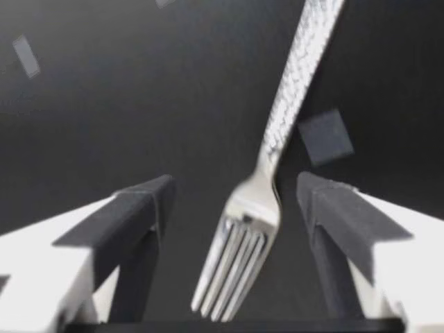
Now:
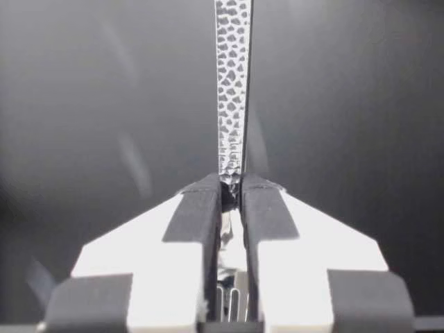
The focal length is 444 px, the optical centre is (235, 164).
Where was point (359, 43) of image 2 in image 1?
out of view
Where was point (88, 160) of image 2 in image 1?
out of view
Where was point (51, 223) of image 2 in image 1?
out of view
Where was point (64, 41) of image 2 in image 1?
out of view
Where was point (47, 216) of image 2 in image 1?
out of view
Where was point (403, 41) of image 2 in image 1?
out of view
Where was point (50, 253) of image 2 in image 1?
out of view
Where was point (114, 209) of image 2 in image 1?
[23, 117]
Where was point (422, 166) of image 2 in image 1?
out of view
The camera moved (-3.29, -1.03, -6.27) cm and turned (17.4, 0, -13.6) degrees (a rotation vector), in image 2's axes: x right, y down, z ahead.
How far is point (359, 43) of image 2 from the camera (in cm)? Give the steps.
Match in image 1: out of view, so can't triangulate
Estimated depth ≈ 25.3 cm
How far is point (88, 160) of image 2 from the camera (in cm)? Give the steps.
Match in image 1: out of view, so can't triangulate
Estimated depth ≈ 31.2 cm
